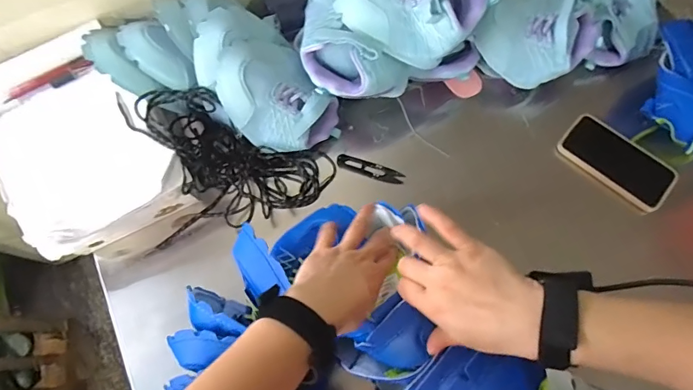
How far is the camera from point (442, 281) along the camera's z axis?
0.328 metres

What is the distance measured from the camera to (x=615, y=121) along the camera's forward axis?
67.4 centimetres

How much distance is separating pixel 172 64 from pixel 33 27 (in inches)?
7.78

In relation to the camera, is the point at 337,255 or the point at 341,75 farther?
the point at 341,75

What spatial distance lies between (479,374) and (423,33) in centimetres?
42.3

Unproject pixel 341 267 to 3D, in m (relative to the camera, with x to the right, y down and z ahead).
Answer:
(-0.004, 0.065, 0.367)

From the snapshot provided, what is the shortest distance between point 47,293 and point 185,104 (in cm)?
112.6

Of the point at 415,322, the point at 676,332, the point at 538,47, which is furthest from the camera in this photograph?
the point at 538,47

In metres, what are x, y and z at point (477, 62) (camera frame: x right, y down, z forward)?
(0.205, -0.206, 0.633)

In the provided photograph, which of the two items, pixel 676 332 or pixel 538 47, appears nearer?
pixel 676 332

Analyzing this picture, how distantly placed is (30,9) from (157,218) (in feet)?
1.042

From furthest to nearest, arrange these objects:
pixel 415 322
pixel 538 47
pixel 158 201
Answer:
pixel 538 47 → pixel 158 201 → pixel 415 322

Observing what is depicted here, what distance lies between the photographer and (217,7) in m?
0.561

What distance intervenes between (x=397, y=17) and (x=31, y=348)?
109.6cm

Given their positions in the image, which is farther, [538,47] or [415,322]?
[538,47]

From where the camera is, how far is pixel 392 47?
0.556 m

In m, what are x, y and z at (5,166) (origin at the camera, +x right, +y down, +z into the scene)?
(-0.435, -0.036, 0.556)

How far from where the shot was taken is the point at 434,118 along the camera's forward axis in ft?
2.339

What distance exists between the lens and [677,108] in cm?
54.7

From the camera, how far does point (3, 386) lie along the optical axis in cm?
93.3

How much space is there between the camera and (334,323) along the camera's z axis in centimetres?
32.1

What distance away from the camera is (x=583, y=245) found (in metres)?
0.722

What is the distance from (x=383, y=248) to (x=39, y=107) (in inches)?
20.04
